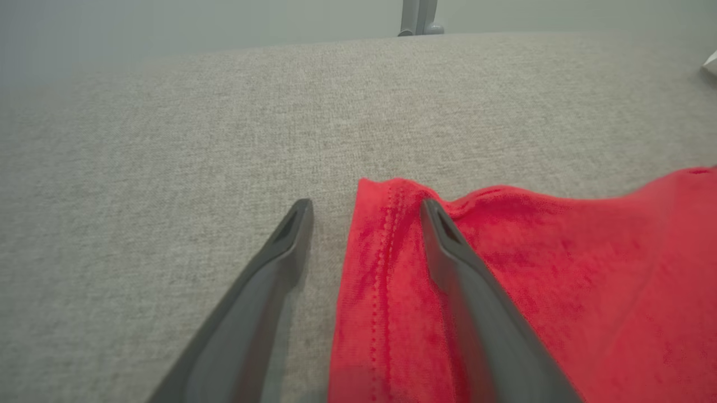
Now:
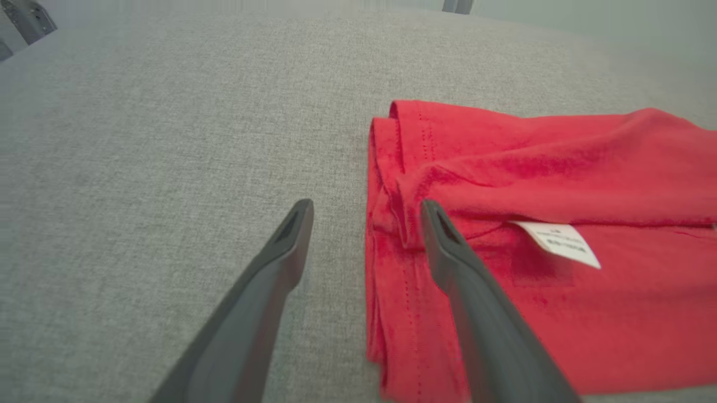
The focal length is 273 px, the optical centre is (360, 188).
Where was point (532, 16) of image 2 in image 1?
out of view
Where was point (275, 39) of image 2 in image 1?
[96, 243]
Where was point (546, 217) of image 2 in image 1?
moved
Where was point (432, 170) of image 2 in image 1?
moved
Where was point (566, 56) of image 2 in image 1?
[664, 130]
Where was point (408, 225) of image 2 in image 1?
moved
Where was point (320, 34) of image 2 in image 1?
[194, 200]
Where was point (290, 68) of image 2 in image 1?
[109, 378]
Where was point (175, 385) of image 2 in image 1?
on the gripper
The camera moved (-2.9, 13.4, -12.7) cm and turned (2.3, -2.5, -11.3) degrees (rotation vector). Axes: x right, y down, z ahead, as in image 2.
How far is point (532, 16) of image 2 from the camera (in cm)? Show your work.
Same point in image 1: out of view, so can't triangulate
Estimated depth ≈ 62.8 cm
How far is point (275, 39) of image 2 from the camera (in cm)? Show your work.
Same point in image 1: (96, 243)
Lens distortion: too large to triangulate
Estimated depth ≈ 23.3 cm
